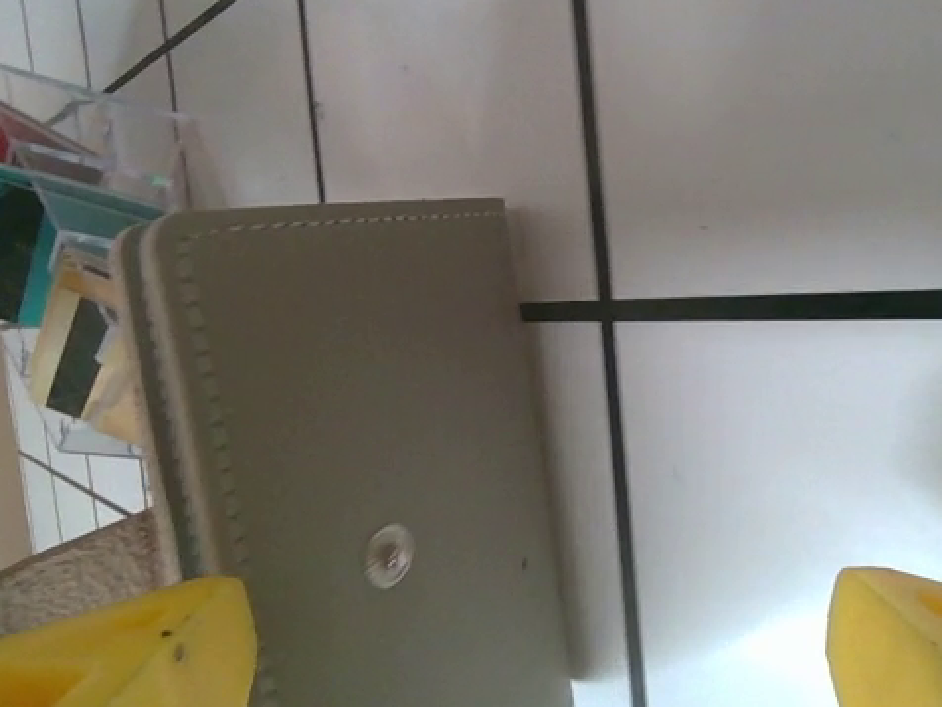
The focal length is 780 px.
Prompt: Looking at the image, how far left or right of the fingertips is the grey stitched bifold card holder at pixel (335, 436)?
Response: Roughly 3.1 cm left.

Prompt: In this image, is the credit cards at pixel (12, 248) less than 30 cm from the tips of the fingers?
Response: yep

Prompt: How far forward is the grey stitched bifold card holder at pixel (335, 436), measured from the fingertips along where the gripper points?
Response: Around 3.1 cm to go.

